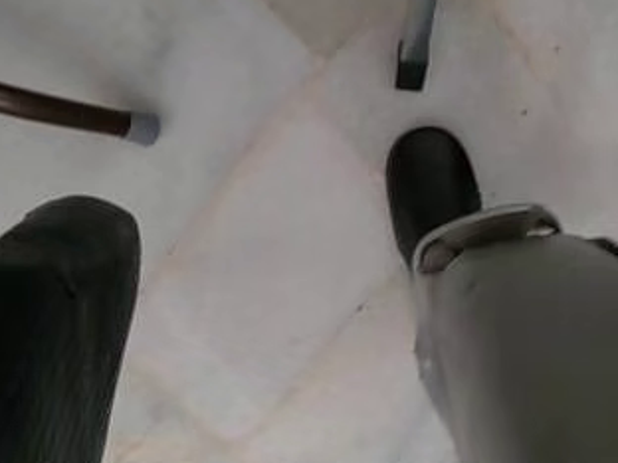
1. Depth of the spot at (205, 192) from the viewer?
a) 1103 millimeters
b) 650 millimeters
b)
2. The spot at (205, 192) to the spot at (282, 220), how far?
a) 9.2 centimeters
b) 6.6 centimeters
b)
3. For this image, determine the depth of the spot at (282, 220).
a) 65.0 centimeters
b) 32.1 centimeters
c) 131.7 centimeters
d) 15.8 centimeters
a)
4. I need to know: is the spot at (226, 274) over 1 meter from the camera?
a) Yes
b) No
b)
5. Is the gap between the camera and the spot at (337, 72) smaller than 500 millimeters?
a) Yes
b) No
b)
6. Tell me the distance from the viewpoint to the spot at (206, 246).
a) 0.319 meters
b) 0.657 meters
b)
